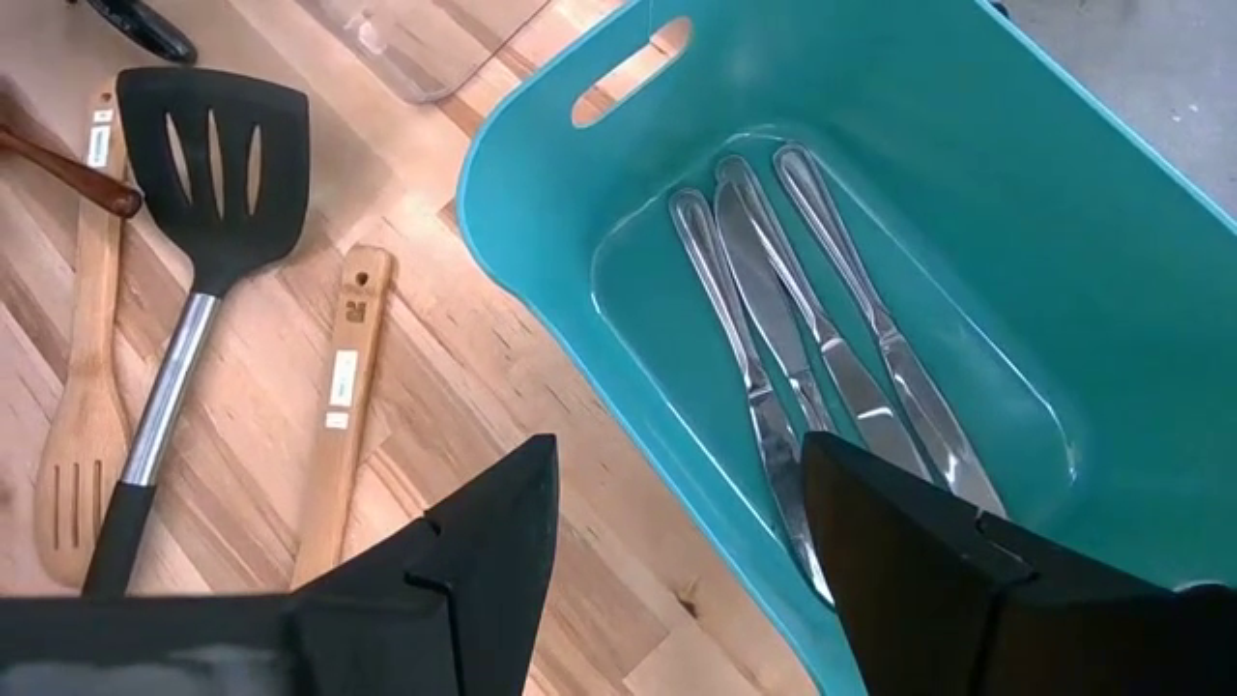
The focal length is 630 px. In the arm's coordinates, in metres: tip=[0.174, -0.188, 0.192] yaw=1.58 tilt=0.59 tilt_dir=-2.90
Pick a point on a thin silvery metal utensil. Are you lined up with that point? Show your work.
Thin silvery metal utensil: at (955, 461)
Where the gripper would land: (713, 476)
Error right in the picture: about 0.113 m
Error up in the picture: about 0.007 m
Picture right, in the arm's axes = (cos(yaw), sin(yaw)) = (cos(1.58), sin(1.58)) = (-0.009, 1.000)
Picture up, in the arm's axes = (-sin(yaw), cos(yaw)) = (-1.000, -0.009)
Move = error right * picture right + error up * picture up = 0.113 * (-0.009, 1.000) + 0.007 * (-1.000, -0.009) = (-0.008, 0.113) m
Goal = tip + move = (0.174, -0.188) + (-0.008, 0.113) = (0.166, -0.075) m
Distance to move = sqrt((-0.008)^2 + 0.113^2) = 0.113 m
Lined up (within 0.02 m)? 0.113 >= 0.02, so no
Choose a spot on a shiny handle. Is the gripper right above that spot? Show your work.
Shiny handle: at (161, 412)
Where the gripper would land: (713, 476)
Error right in the picture: about -0.295 m
Error up in the picture: about 0.031 m
Picture right, in the arm's axes = (cos(yaw), sin(yaw)) = (cos(1.58), sin(1.58)) = (-0.009, 1.000)
Picture up, in the arm's axes = (-sin(yaw), cos(yaw)) = (-1.000, -0.009)
Move = error right * picture right + error up * picture up = -0.295 * (-0.009, 1.000) + 0.031 * (-1.000, -0.009) = (-0.028, -0.295) m
Goal = tip + move = (0.174, -0.188) + (-0.028, -0.295) = (0.146, -0.483) m
Distance to move = sqrt((-0.028)^2 + (-0.295)^2) = 0.296 m
Lined up (within 0.02 m)? 0.296 >= 0.02, so no
